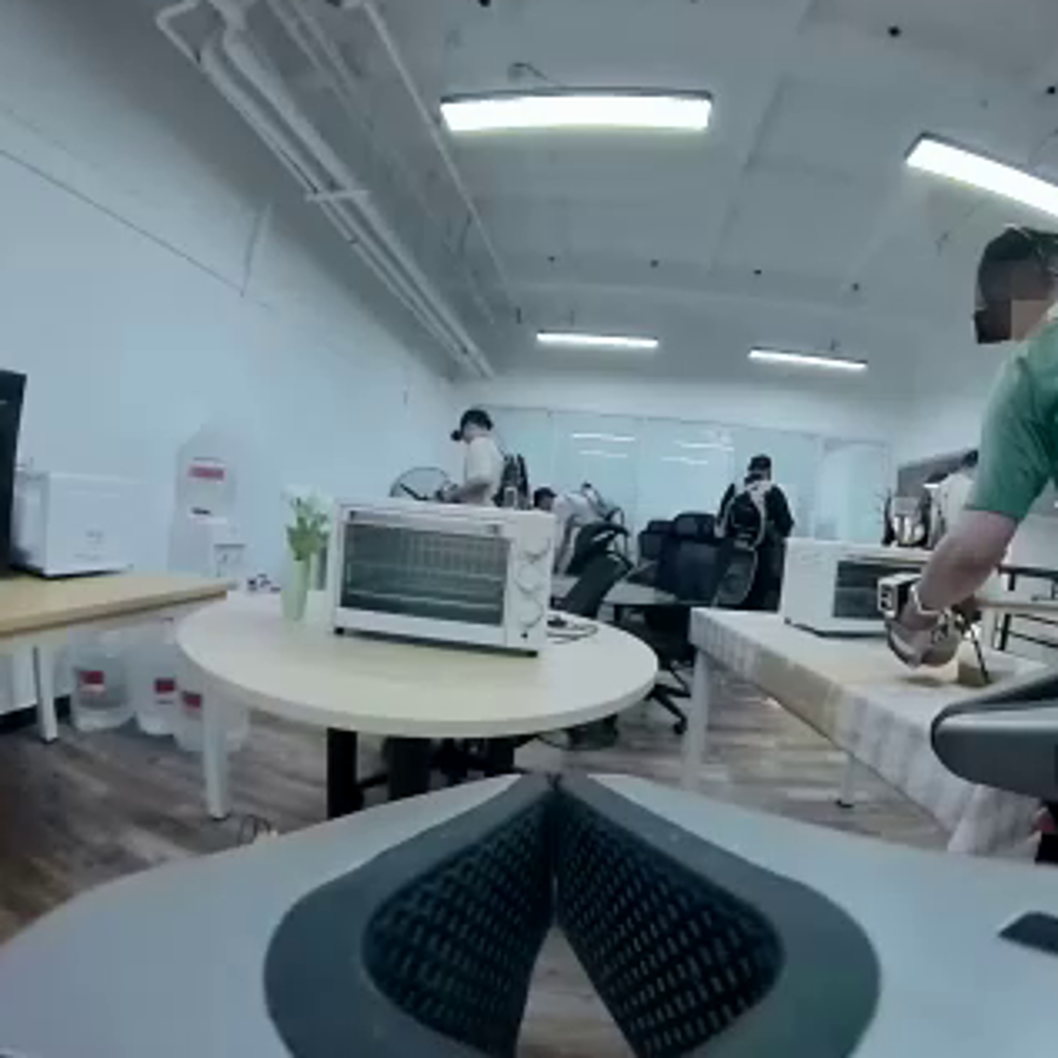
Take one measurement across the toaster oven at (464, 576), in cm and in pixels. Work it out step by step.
Physical size: about 46.0 cm
Edge pixels: (328, 563), (548, 585)
Size in pixels = sqrt((548 - 328)^2 + (585 - 563)^2) = 221 px
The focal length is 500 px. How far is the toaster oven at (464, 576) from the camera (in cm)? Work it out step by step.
Distance from the camera = focal length * physical size / size in pixels = 500 * 46.0 / 221 = 104.1 cm
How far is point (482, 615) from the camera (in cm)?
100.0
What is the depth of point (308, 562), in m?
1.09
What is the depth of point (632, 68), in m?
2.61
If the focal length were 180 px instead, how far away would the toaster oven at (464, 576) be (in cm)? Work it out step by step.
Distance from the camera = focal length * physical size / size in pixels = 180 * 46.0 / 221 = 37.5 cm
